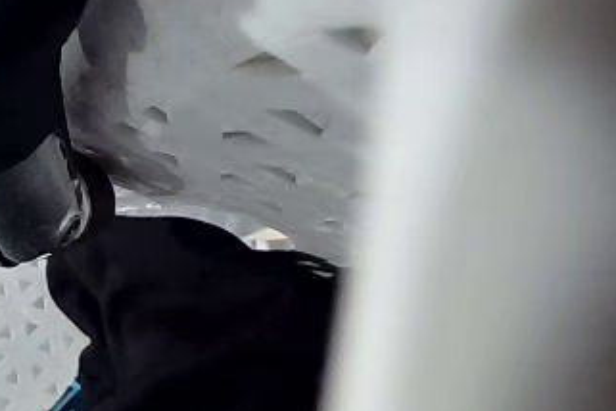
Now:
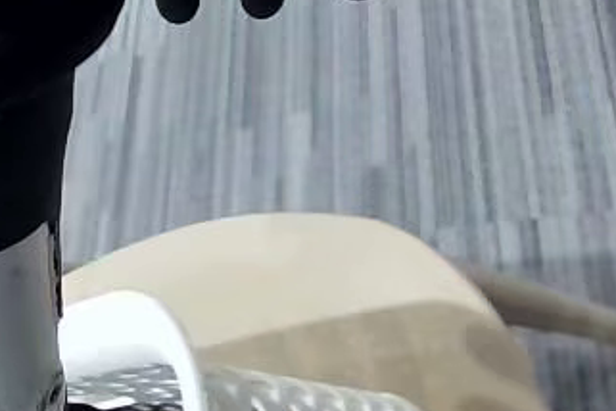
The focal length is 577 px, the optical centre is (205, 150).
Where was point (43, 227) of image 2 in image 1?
on the gripper
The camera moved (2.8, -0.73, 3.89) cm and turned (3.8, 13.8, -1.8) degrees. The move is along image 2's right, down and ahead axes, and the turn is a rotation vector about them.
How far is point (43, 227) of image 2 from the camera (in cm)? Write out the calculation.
In image 1: it moves with the camera, so can't triangulate
Estimated depth ≈ 7.6 cm
